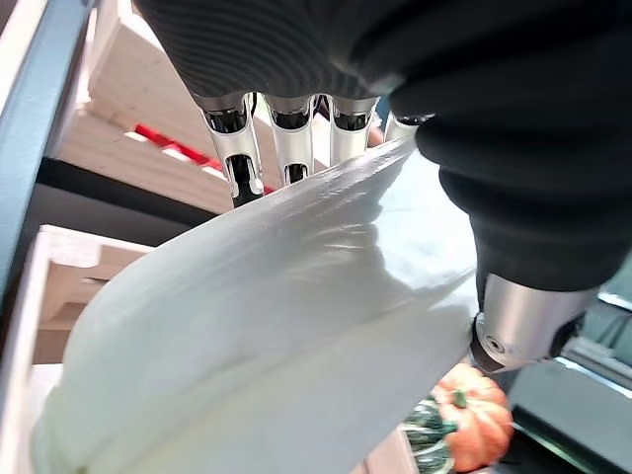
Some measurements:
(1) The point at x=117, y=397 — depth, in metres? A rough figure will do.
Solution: Maybe 0.10 m.
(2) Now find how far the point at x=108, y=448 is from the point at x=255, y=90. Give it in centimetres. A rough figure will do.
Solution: Looks like 11 cm.
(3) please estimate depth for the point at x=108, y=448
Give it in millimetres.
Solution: The depth is 92 mm.
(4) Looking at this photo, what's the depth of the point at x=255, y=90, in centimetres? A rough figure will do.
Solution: Its depth is about 8 cm.
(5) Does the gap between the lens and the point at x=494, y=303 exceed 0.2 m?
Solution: no
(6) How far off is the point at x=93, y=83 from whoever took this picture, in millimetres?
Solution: 242 mm, roughly.
